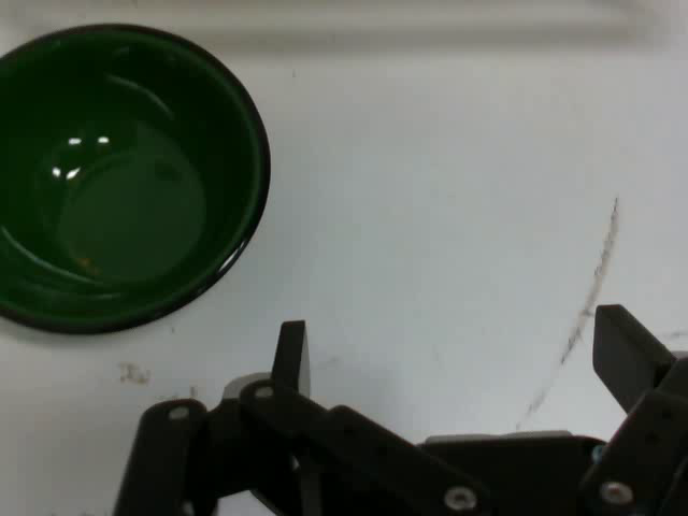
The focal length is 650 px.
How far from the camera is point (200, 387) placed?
315mm

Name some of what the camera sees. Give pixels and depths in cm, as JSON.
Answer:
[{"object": "green bowl", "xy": [118, 177], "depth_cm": 33.5}]

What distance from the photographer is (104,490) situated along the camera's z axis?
0.983 feet

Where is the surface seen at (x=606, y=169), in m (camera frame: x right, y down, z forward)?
(0.145, -0.049, 0.363)

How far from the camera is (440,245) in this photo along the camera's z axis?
0.344 metres

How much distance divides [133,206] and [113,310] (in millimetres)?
60

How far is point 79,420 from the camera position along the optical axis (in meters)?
0.307

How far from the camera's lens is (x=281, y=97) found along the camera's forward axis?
0.366m

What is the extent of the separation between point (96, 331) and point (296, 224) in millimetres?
111

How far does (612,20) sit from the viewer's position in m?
0.393

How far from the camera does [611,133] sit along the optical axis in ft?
1.216

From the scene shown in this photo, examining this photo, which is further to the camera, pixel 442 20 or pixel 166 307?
pixel 442 20

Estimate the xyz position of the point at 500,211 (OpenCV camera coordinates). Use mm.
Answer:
(84, -25, 352)

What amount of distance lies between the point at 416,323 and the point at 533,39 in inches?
7.39

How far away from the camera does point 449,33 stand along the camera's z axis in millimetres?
385

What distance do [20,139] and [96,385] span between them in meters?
0.125
